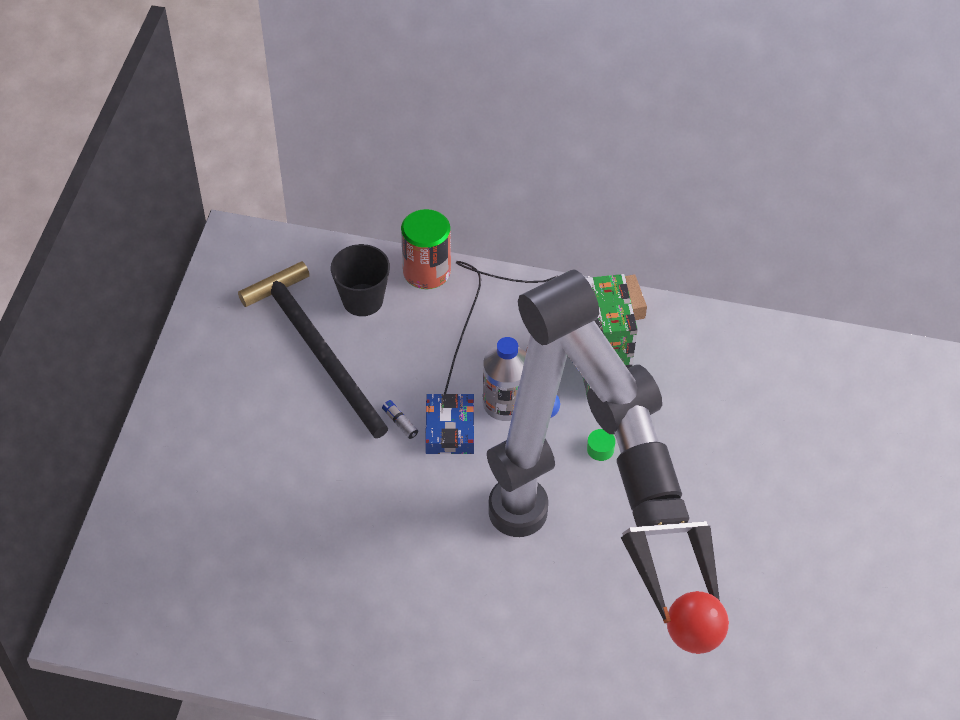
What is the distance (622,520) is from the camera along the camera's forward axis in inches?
93.83

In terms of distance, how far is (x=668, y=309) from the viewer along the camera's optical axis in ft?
8.52

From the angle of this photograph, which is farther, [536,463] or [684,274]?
[684,274]

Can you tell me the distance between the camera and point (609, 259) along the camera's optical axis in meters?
3.13

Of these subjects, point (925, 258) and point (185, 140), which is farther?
point (925, 258)

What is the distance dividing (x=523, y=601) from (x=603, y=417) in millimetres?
357

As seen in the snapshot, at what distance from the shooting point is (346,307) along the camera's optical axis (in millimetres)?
2579

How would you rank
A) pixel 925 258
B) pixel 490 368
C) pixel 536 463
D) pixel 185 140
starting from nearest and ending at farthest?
pixel 536 463 → pixel 490 368 → pixel 185 140 → pixel 925 258

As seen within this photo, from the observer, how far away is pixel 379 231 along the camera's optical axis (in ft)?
10.53

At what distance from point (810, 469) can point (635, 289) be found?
382 millimetres

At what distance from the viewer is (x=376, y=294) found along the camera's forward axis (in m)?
2.54

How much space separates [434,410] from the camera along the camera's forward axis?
8.044ft

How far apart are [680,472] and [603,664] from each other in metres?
0.32

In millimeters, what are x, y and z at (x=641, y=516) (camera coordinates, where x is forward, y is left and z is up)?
(2009, -190, -184)

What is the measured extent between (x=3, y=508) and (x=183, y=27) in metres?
2.30

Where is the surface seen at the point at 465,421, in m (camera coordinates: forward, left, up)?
(2.441, 0.021, -0.088)

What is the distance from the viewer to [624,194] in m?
2.98
